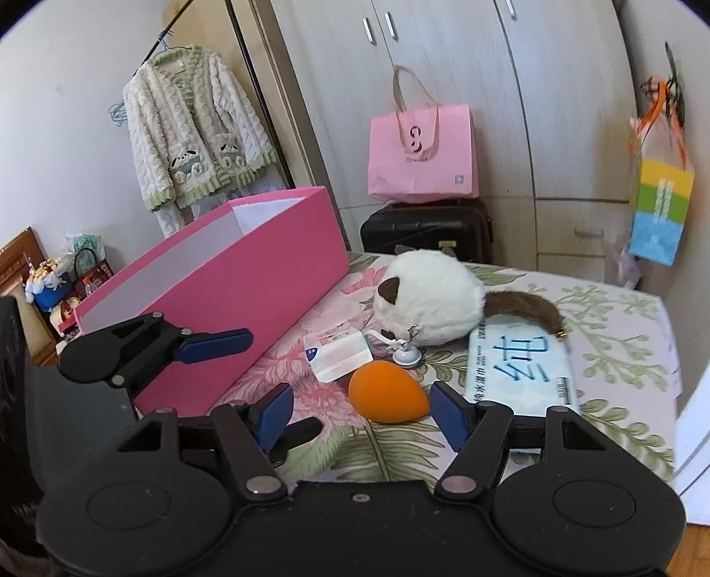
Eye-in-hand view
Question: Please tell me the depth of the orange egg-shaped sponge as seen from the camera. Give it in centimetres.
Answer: 20.4 centimetres

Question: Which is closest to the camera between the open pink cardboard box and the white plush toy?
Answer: the white plush toy

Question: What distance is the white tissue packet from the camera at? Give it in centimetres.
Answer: 21.9 centimetres

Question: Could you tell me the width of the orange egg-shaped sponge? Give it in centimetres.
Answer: 4.3 centimetres

